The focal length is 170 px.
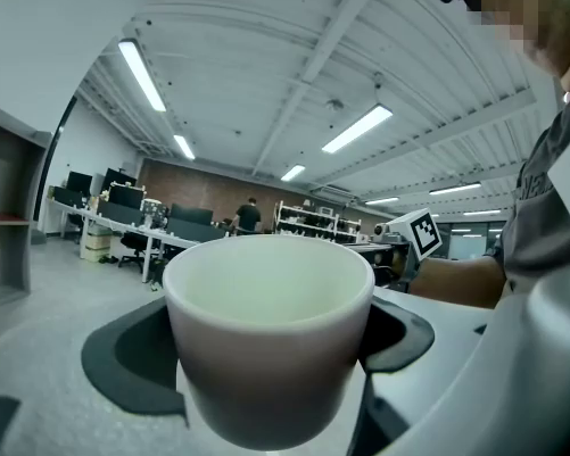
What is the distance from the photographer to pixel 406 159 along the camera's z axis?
2.99m

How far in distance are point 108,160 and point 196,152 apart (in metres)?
2.51

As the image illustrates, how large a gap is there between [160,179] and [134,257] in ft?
10.00

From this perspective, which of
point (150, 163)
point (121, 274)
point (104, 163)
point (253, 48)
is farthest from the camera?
point (150, 163)

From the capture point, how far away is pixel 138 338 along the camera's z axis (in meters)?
0.06

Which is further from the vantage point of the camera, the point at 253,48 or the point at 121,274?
the point at 121,274

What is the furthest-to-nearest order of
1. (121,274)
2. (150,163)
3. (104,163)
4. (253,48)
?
(150,163)
(104,163)
(121,274)
(253,48)

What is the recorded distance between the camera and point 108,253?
2171 mm

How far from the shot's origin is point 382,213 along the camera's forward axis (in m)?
5.90

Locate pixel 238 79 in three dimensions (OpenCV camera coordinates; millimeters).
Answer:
(-545, -1893, 1648)

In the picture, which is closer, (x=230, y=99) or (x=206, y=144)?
(x=230, y=99)

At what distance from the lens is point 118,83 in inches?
52.36

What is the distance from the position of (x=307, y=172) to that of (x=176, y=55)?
428.3 centimetres

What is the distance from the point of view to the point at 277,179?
5.32m

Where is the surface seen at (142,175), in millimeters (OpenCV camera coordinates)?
(-4437, -1544, 4129)

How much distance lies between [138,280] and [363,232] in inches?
250.50

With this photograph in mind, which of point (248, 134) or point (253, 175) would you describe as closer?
point (248, 134)

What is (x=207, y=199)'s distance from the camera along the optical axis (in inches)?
189.25

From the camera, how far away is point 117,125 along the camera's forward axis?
2350 mm

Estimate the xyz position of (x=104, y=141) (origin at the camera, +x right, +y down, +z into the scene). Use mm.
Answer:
(-4264, -1940, 2422)

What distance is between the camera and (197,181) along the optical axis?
15.286 feet

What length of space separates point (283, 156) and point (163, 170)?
12.365ft

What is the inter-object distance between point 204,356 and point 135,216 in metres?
2.88
